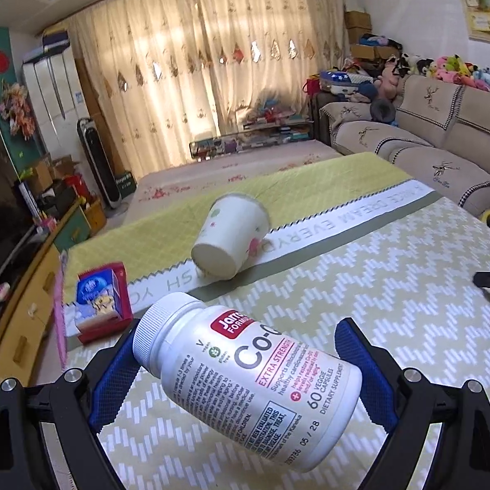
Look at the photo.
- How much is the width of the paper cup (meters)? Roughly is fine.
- 0.06 m.
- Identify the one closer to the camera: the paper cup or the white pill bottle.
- The white pill bottle.
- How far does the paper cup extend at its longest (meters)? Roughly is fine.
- 0.10 m.
